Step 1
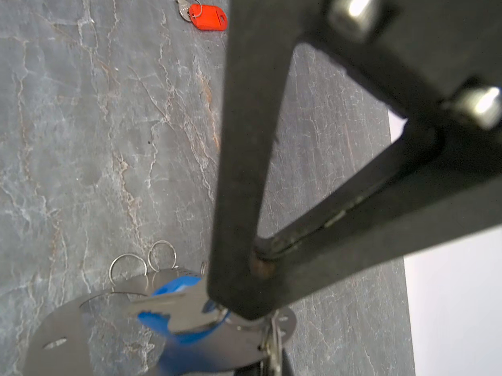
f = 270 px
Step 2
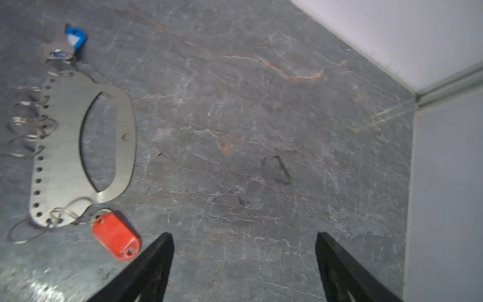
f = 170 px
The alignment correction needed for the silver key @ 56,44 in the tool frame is 20.9 centimeters to the left and 9.6 centimeters up.
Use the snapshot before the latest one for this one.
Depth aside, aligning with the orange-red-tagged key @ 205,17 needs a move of 5.1 centimeters to the left and 11.5 centimeters up.
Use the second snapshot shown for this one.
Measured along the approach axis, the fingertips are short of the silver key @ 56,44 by 15.9 centimeters.
